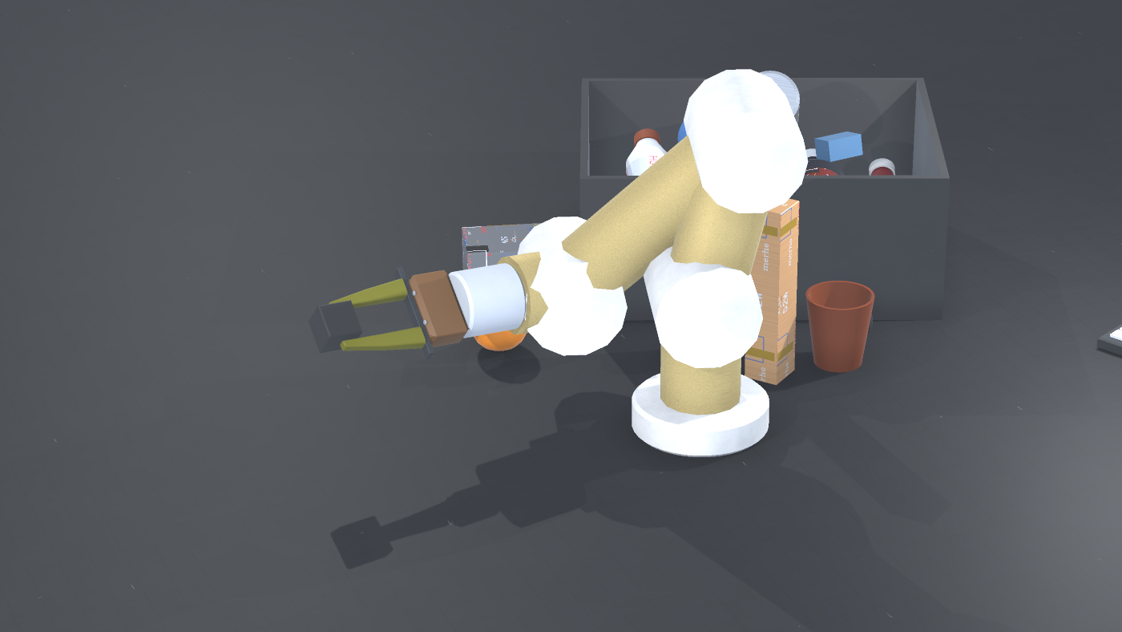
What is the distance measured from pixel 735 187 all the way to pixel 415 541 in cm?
46.3

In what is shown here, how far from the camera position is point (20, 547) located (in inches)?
114.20

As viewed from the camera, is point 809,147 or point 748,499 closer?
point 748,499

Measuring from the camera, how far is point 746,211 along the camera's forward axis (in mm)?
2949

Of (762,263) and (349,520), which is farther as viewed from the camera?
(762,263)

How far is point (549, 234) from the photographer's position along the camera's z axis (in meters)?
3.155

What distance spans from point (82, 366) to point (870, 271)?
864 millimetres

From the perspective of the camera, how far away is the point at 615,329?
3.119m

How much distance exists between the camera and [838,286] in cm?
324.4

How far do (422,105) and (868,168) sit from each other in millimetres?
654

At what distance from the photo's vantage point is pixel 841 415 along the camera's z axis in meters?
3.134

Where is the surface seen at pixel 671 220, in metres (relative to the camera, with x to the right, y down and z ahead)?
(0.110, -0.096, 3.014)

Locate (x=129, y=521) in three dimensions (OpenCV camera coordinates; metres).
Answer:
(-0.421, 0.200, 2.944)

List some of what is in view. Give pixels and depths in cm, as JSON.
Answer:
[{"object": "box", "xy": [776, 296], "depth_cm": 315.3}]

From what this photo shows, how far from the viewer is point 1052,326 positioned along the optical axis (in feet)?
10.900

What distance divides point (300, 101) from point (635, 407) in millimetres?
1023

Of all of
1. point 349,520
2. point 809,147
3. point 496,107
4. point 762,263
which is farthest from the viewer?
point 496,107

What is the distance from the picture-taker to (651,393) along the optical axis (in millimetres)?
3106
